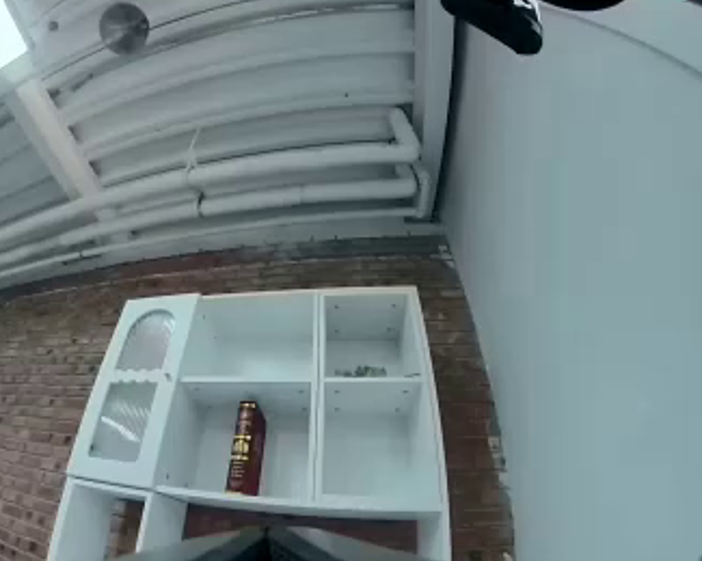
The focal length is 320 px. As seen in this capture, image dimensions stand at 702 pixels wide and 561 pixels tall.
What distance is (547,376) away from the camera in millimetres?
832

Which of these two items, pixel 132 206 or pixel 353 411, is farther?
pixel 132 206

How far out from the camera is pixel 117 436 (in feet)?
2.12

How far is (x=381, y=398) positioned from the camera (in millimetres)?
874

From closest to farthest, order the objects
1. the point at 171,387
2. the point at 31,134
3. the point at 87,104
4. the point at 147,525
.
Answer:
the point at 147,525 < the point at 171,387 < the point at 31,134 < the point at 87,104

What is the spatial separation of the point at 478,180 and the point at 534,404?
83.0 centimetres

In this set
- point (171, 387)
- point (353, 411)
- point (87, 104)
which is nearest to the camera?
point (171, 387)

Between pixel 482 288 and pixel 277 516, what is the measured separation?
1.09m

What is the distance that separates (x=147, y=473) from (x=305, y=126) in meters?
1.63

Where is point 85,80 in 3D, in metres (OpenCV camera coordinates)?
(-1.201, -1.101, 1.229)

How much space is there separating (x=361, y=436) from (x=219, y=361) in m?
0.57

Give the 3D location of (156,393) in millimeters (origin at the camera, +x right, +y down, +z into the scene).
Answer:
(-522, 295, 737)

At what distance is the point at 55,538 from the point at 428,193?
183.5 centimetres

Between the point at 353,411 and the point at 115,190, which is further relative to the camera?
the point at 115,190

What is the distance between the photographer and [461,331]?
4.253 feet

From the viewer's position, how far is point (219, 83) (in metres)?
1.42

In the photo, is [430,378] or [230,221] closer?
[430,378]

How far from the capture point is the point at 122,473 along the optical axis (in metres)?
0.57

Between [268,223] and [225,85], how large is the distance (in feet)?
2.31

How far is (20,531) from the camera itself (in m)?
0.57

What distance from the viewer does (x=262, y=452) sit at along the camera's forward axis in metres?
0.86

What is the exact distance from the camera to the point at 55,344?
1212 millimetres

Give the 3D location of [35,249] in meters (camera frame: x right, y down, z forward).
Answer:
(-1.806, -0.310, 1.393)
